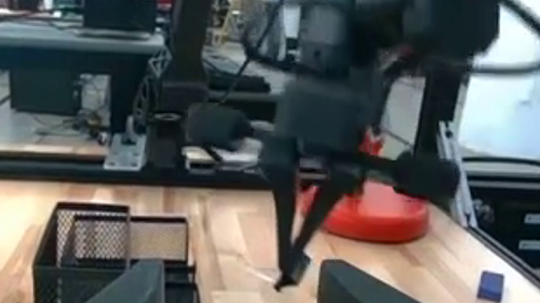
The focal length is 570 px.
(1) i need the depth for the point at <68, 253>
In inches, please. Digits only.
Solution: 18.4
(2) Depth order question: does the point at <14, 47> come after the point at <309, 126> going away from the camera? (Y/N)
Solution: Y
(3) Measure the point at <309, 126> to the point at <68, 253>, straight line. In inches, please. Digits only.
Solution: 9.6
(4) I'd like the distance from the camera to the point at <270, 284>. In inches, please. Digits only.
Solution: 20.1
